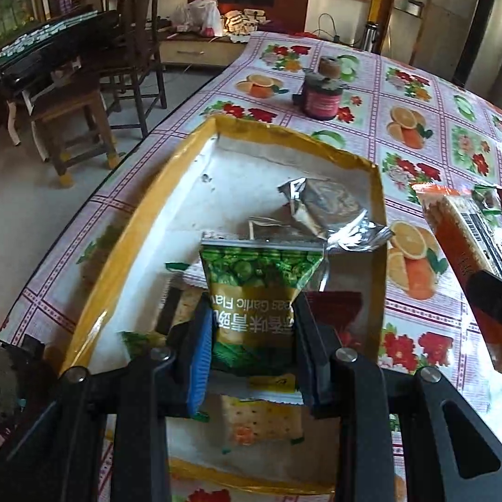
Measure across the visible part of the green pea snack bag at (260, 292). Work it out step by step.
True size: about 5.3 cm
Opposite edges: (257, 375), (262, 241)
Size in pixels = sqrt((262 - 257)^2 + (375 - 241)^2) = 134 px
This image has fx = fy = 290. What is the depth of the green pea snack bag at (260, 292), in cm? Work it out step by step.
Depth = focal length * true size / size in pixels = 290 * 5.3 / 134 = 11.5 cm
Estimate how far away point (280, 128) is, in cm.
27.9
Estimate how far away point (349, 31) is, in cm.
175.8
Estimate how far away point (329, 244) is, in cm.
19.7
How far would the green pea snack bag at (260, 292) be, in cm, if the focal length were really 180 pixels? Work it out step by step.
Depth = focal length * true size / size in pixels = 180 * 5.3 / 134 = 7.1 cm
